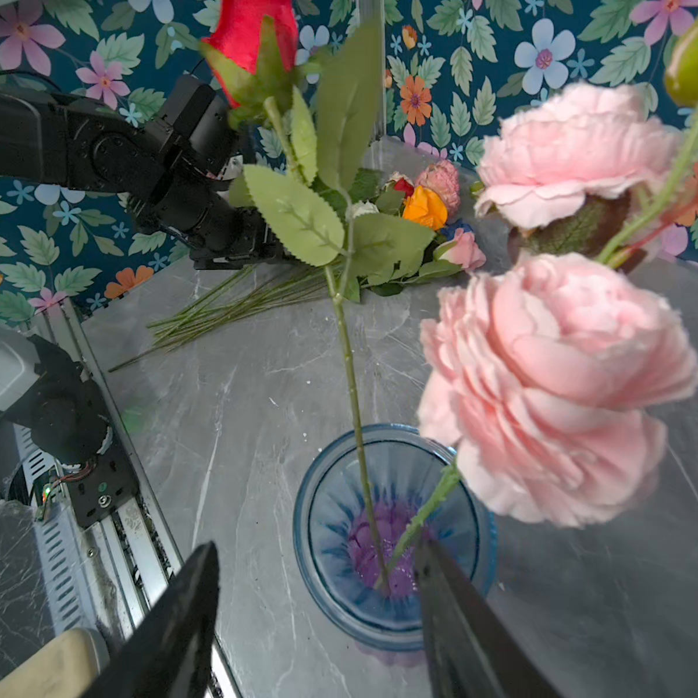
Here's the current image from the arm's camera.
Q: Where does the heavy pink bloom at (555, 347) sit laterally compared with the fingertips? Use a full sentence.
A: The side offset from the fingertips to the heavy pink bloom at (555, 347) works out to 2.5 in right.
Q: How far must the arm move sideways so the gripper is aligned with the vase at (380, 619)? Use a full sentence.
A: Compared with the fingertips, the vase at (380, 619) sits off to the side by 1.2 in right.
Q: Need the vertical delta between the gripper's pointing axis and the vase at (380, 619) in end-effector coordinates. Use a full sentence.
A: In the gripper frame, the vertical correction needed to align with the vase at (380, 619) is 4.1 in down.
